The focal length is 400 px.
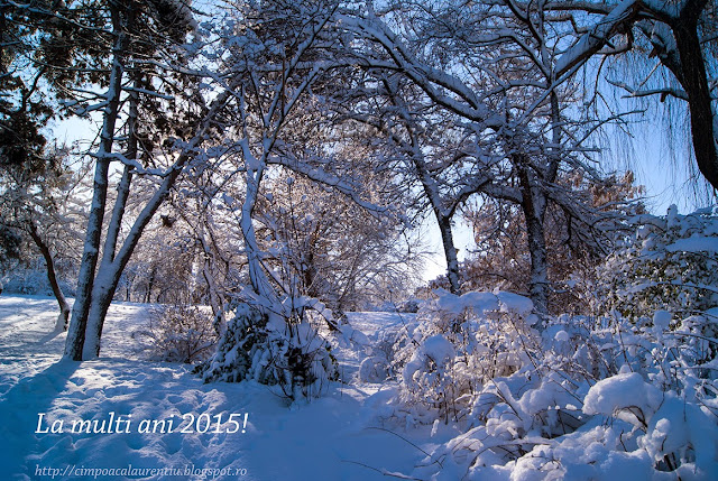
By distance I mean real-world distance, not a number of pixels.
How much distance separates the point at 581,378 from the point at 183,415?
2.90m

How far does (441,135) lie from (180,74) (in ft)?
16.3

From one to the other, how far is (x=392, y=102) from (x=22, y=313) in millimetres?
15925

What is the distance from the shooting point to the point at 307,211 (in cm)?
629

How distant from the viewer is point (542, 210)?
6648 millimetres

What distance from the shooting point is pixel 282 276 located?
4.34m

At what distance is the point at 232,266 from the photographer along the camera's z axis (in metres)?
8.98

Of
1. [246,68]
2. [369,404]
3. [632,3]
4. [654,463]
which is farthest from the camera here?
[246,68]

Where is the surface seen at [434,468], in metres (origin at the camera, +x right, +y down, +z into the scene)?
(0.40, 1.21, 2.10)

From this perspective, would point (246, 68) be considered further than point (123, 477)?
Yes

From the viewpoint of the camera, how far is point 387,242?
14.5 metres

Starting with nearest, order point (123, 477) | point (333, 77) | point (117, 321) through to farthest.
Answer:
point (123, 477)
point (333, 77)
point (117, 321)

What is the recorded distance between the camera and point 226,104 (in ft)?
22.2

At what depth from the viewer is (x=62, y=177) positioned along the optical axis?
12.4m

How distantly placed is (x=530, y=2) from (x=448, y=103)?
65.2 inches

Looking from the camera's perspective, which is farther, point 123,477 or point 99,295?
point 99,295

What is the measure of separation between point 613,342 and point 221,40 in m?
5.85

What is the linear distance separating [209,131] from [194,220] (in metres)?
2.42

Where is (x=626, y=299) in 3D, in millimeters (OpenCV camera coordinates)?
(2074, 461, 3062)

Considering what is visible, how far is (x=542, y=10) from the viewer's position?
538cm

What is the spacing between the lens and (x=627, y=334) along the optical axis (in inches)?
85.4

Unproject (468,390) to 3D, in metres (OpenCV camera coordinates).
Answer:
(0.77, 1.06, 2.80)

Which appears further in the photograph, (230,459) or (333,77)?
(333,77)
